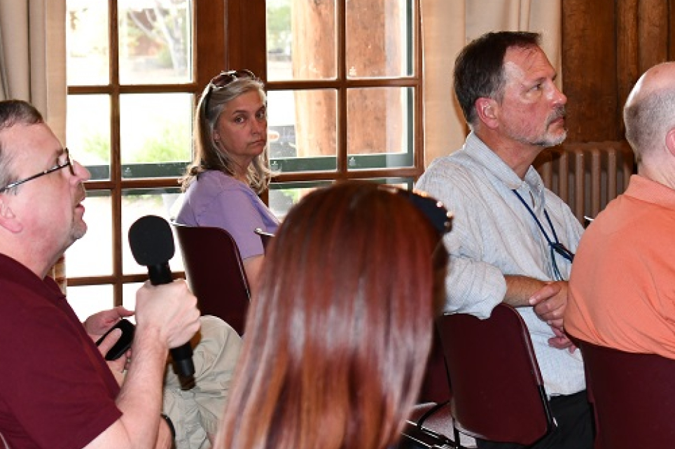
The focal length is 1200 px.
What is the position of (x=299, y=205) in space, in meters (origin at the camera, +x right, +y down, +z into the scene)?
(-0.04, -0.02, 1.38)

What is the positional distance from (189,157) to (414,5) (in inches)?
51.0

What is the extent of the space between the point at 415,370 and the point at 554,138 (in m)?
2.66

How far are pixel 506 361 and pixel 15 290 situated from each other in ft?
4.14

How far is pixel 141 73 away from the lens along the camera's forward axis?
17.3 ft

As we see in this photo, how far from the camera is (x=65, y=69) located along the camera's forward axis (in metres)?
4.92

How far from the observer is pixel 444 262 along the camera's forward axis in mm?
1584

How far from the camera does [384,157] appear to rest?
575 centimetres

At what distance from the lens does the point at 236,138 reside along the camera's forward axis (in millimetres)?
4649

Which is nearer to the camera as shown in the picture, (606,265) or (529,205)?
(606,265)

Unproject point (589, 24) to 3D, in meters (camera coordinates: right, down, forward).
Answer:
(1.24, -0.98, 5.91)

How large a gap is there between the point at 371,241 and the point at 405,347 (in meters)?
0.12

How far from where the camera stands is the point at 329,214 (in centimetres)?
134

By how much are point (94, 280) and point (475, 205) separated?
7.17 feet

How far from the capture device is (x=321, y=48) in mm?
5571

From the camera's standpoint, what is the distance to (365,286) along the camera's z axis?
1.29 m

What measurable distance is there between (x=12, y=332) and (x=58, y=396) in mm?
145

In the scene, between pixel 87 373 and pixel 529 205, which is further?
pixel 529 205

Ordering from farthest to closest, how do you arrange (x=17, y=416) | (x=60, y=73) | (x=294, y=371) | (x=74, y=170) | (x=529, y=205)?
(x=60, y=73) → (x=529, y=205) → (x=74, y=170) → (x=17, y=416) → (x=294, y=371)

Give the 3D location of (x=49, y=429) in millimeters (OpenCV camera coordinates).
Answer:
(-491, 349, 2045)

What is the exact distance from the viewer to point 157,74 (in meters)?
5.31

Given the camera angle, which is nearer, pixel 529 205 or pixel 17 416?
pixel 17 416

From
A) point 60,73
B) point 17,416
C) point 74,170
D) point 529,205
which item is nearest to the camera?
point 17,416
